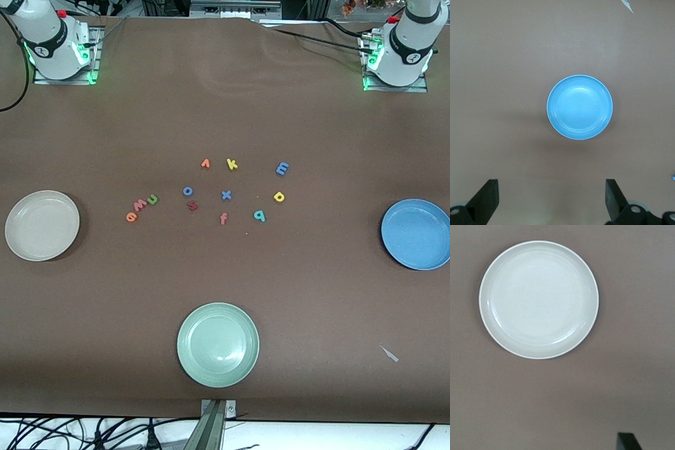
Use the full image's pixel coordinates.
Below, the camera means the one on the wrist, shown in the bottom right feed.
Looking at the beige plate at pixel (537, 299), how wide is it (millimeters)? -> ~201 mm
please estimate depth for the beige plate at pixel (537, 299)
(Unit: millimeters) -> ~574 mm
